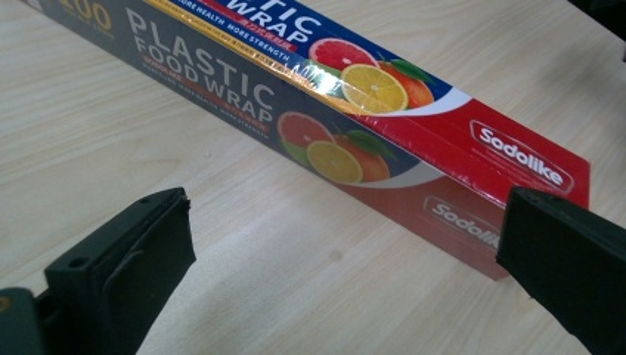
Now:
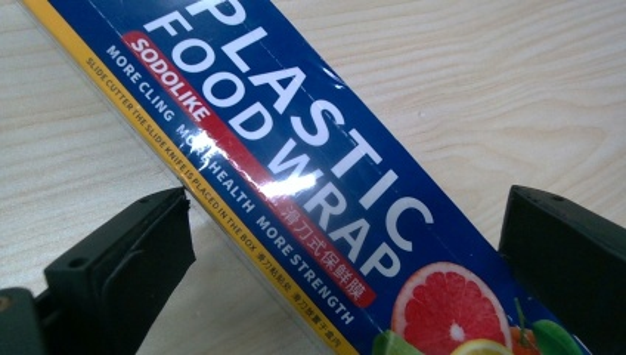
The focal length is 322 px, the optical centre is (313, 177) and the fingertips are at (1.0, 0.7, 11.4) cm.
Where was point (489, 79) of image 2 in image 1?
[360, 12]
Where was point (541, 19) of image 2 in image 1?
out of view
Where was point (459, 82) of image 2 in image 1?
[342, 15]
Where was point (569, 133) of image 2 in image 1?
[422, 33]
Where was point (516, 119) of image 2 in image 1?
[385, 30]
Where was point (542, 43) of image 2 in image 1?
out of view
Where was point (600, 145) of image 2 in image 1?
[444, 37]
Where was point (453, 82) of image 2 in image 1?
[338, 16]
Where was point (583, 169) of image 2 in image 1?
[438, 50]
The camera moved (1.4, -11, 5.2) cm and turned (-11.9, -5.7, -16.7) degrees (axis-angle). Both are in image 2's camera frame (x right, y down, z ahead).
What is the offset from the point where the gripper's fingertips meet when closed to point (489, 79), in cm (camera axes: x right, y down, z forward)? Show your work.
In image 1: (360, 12)
Lens distortion: small
Corrected for the turn = (360, 12) rotated by (11.9, 5.7, 16.7) degrees = (467, -59)
Parallax in y = -59 - 79 = -138 px
Pixels from centre = -59 - 177 = -236 px
Depth = (focal length * move down - pixels from centre * move ahead) / parallax = (322 * (-11) - (-236) * 5.2) / (-138) = (-3542 - (-1227.2)) / (-138) = -2314.8 / (-138) = 16.8 cm
Right of the camera = (x - centre x) * depth / focal length = (489 - 313) * 16.8 / 322 = 9.2 cm
Down from the camera = (y - centre y) * depth / focal length = (79 - 177) * 16.8 / 322 = -5.1 cm
From the fingertips = (right, down, depth) - fingertips = (9.2, -5.1, 16.8) - (1.0, 0.7, 11.4) = (8.2, -5.8, 5.4) cm
Between the fingers? no
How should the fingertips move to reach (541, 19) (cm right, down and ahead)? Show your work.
In image 1: out of view, so can't triangulate
Depth ≈ 18.3 cm
Right of the camera ≈ 13.1 cm
Down from the camera ≈ -9.1 cm
From the fingertips = (right, down, depth) - fingertips = (13.1, -9.1, 18.3) - (1.0, 0.7, 11.4) = (12.1, -9.8, 6.9) cm
Between the fingers? no
